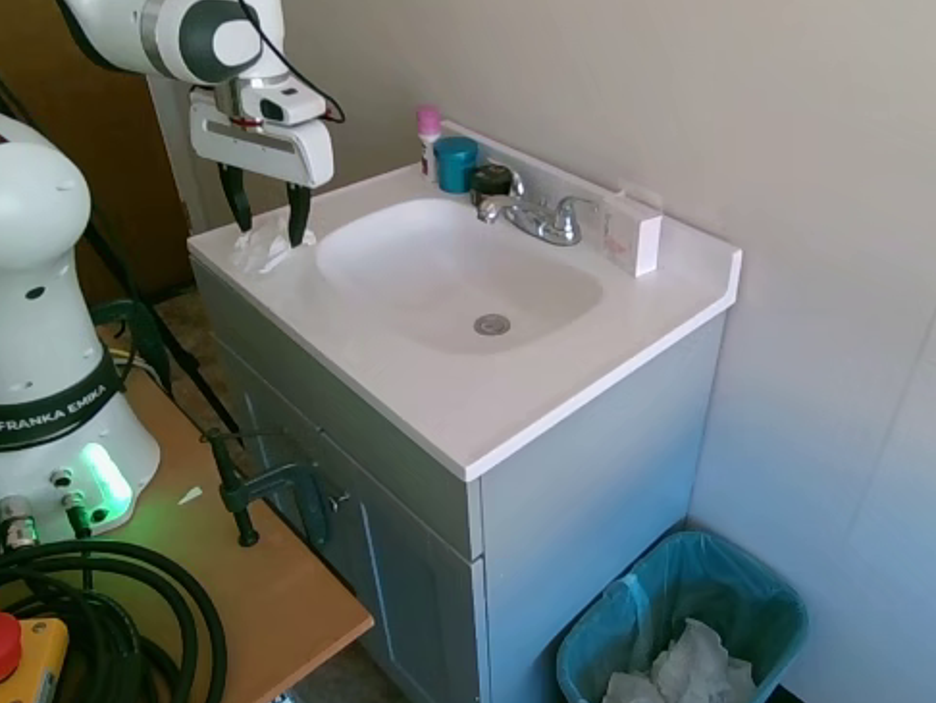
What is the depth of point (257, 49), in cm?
83.1
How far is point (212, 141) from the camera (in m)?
0.962
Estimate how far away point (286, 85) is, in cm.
91.0
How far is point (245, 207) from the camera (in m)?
1.018
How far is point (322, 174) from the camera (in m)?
0.931
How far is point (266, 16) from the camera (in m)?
0.855
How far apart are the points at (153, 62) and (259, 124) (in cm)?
14.3
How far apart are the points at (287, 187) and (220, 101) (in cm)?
12.4
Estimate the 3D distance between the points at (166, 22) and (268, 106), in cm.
14.1
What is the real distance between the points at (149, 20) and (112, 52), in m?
0.066
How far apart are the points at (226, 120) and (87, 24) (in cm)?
18.2
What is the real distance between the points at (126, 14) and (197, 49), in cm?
8.2
